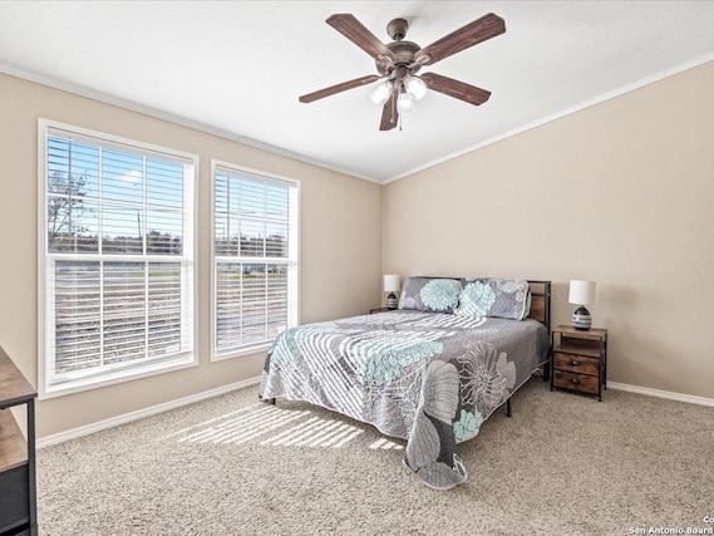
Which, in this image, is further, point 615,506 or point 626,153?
point 626,153

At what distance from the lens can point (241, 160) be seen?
3680 mm

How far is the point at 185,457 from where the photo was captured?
2366 millimetres

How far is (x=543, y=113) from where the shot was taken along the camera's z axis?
3.75 meters

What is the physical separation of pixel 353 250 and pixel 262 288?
1.45 m

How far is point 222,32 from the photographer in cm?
218

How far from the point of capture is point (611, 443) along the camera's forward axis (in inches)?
95.0

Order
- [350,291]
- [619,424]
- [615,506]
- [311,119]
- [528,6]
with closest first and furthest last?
[615,506]
[528,6]
[619,424]
[311,119]
[350,291]

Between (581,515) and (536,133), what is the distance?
11.9ft

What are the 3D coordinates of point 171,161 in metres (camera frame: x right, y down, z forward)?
(-1.59, -0.92, 3.21)

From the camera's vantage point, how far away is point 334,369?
2.68 m

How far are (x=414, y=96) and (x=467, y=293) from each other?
2417 mm

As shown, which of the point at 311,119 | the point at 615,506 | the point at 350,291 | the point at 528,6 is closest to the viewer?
the point at 615,506

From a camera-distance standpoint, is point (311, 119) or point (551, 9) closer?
point (551, 9)

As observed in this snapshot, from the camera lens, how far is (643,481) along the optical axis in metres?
1.98

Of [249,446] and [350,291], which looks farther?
[350,291]

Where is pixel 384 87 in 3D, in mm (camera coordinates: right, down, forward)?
(174, -1108, 2227)

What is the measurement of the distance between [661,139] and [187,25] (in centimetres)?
396

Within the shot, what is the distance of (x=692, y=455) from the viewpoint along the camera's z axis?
2230mm

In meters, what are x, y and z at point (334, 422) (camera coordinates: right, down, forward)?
(-0.17, 1.21, 2.86)

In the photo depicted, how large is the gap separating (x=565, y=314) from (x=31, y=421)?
13.7 feet

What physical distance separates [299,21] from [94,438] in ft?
10.1

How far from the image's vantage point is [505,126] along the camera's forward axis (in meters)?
3.97
